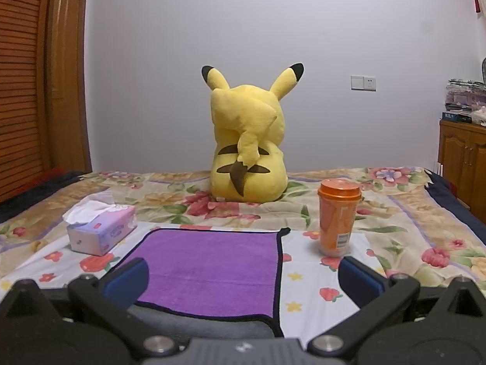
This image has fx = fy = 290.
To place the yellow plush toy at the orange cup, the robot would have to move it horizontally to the right in the image.
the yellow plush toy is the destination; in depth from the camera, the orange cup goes farther
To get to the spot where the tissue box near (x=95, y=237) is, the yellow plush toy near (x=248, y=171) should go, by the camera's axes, 29.7 centimetres to the left, 14.7 centimetres down and 31.4 centimetres back.
